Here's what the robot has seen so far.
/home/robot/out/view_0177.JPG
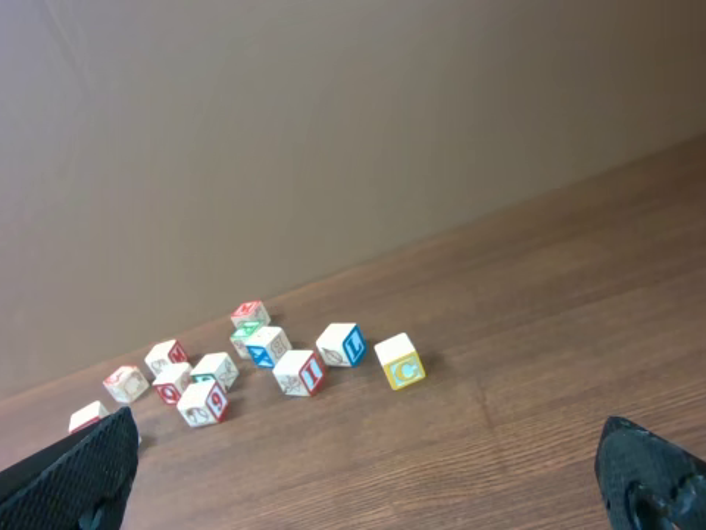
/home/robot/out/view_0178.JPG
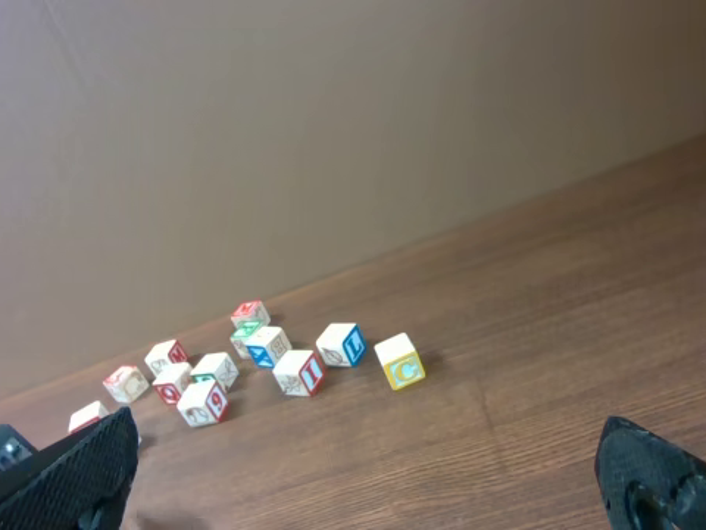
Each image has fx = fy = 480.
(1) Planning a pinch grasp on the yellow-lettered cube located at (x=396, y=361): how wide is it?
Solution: 31 millimetres
